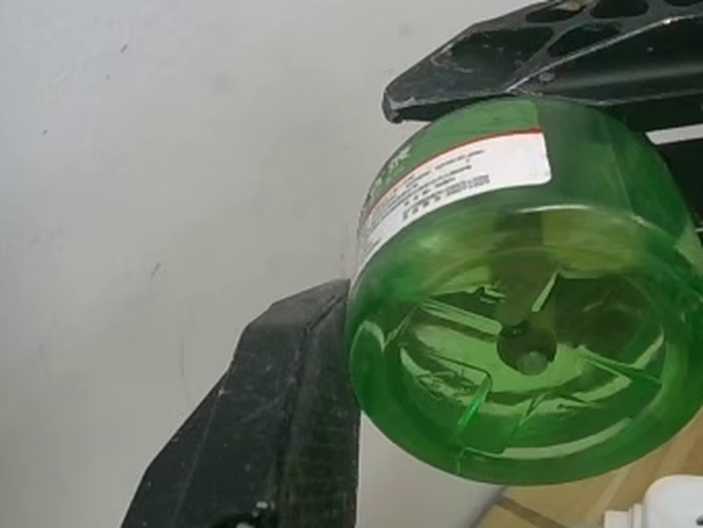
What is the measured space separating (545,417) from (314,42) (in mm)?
248

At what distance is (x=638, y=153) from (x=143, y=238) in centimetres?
20.4

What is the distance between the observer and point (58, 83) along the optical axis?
23.8 centimetres

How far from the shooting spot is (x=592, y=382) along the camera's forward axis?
0.088 metres

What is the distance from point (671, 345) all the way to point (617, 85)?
0.113 ft

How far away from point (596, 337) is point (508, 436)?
1.6 cm

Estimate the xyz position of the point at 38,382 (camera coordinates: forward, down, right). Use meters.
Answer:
(0.252, 0.034, -0.090)

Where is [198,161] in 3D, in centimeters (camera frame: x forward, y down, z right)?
(28.3, -3.4, -5.0)

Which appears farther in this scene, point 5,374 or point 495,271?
point 5,374

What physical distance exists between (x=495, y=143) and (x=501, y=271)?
0.70 inches

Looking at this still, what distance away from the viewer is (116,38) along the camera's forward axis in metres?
0.250

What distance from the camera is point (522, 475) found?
3.75 inches

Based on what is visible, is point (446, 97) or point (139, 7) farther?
point (139, 7)

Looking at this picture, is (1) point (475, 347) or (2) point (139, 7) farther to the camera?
(2) point (139, 7)

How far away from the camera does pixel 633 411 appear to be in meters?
0.088

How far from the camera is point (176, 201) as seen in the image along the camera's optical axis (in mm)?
279

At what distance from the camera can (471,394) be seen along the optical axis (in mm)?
91

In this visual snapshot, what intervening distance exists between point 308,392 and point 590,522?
1.135 ft

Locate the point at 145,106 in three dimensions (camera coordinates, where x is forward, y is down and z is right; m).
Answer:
(0.262, -0.049, -0.063)

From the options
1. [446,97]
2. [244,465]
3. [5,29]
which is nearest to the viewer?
[244,465]

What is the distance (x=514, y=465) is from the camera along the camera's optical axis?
0.094 m

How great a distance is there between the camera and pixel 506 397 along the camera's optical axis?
0.090 metres

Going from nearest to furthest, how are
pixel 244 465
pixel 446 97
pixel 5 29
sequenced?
pixel 244 465
pixel 446 97
pixel 5 29
